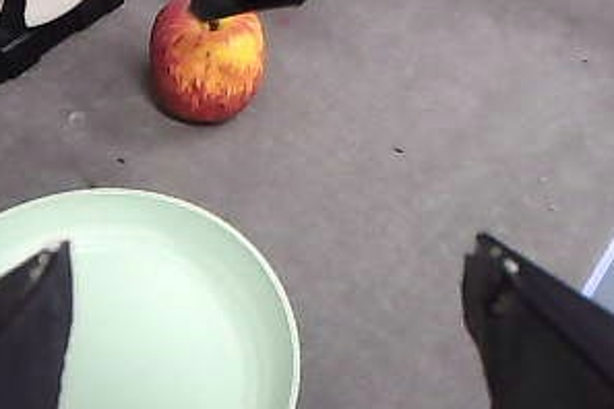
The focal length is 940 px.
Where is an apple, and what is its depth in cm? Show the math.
Pixel: (207, 58)
Edges: (149, 48), (263, 80)
Size in the image = √((263 - 149)² + (80 - 48)²) = 118 px
Physical size ≈ 6.9 cm
Depth = focal length · physical size / size in the image = 940 · 6.9 / 118 = 55.0 cm
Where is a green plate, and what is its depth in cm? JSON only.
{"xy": [110, 391], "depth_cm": 44.2}
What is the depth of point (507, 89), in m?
0.596
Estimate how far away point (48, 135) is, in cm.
56.3
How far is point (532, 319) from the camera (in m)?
0.107
